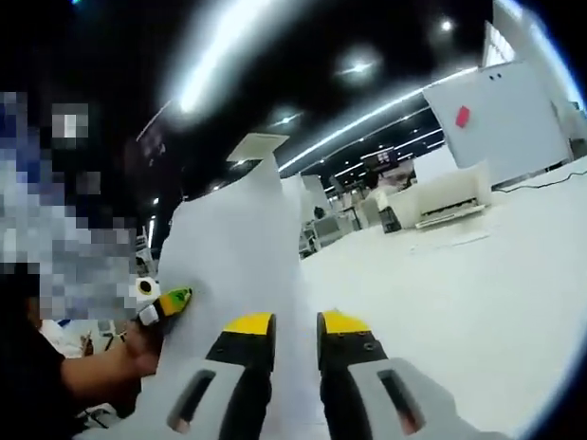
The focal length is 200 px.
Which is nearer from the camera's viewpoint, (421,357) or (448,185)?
(421,357)

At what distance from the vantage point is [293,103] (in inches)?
115.11

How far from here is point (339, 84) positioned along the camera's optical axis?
105.89 inches

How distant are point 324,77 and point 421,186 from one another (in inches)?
108.98

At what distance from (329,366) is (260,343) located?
0.030 meters

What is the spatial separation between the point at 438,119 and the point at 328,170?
5466 millimetres

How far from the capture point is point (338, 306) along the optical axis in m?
0.320

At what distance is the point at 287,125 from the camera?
3.507 meters

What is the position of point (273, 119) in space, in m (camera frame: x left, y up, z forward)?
(0.351, 1.773, 3.171)

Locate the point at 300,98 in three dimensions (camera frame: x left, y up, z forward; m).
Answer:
(-0.103, 1.987, 2.815)

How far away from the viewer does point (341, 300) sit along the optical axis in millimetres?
341

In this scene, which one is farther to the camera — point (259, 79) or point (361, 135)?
point (361, 135)

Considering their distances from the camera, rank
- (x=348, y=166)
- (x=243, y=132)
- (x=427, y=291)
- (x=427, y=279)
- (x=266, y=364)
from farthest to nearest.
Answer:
1. (x=348, y=166)
2. (x=243, y=132)
3. (x=427, y=279)
4. (x=427, y=291)
5. (x=266, y=364)

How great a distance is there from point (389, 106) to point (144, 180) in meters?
4.295

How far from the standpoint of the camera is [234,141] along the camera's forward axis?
3264 mm

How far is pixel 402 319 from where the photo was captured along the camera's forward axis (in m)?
0.206

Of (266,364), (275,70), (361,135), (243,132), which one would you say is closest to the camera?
(266,364)

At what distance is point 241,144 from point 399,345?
136.19 inches

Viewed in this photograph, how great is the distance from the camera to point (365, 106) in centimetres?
349.2

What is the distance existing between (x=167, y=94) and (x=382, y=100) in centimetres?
390.2

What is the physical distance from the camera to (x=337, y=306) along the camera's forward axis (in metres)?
0.322

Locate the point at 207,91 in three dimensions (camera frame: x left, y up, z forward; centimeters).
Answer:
(111.1, 165.9, 200.1)

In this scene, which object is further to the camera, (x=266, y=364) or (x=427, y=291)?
(x=427, y=291)
